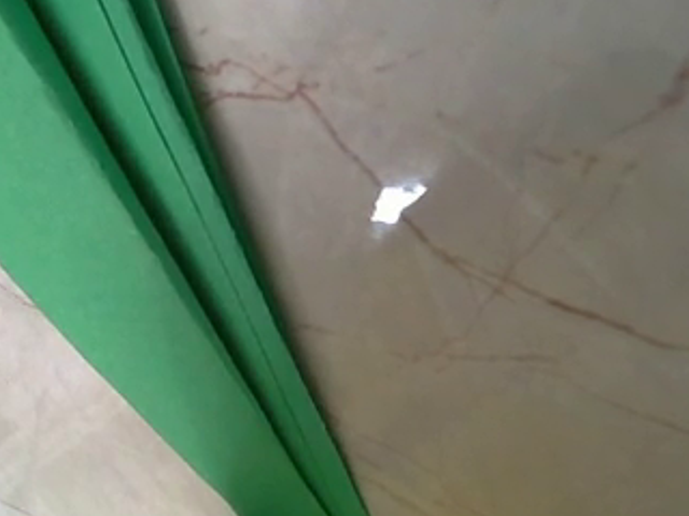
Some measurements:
Say whether the point at [156, 474] sits closer to the lens than the point at [20, 108] does. (Y/N)
=> N
please estimate depth for the point at [179, 469]
Roughly is fine. Say it as you would aloud.
=> four inches
How far is the point at [80, 170] from where the picture was taken? Roughly is fine. Say it as you would aloud.
=> three inches
Does the point at [130, 340] lie beyond 2 inches of the camera? (Y/N)
=> Y
please estimate depth for the point at [588, 59]
Roughly is fine. Say it as you would aloud.
=> two inches
Let me check the distance from the point at [588, 59] to the point at [156, 474]. Roughly is fine. Say it as you would aloud.
=> three inches
